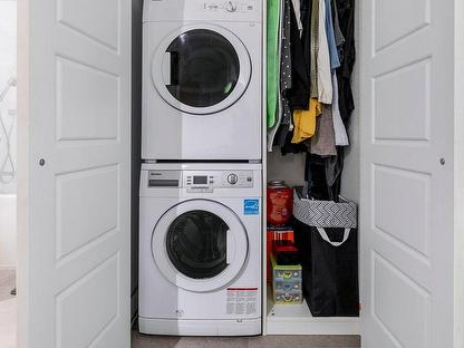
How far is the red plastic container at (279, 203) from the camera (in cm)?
235.9
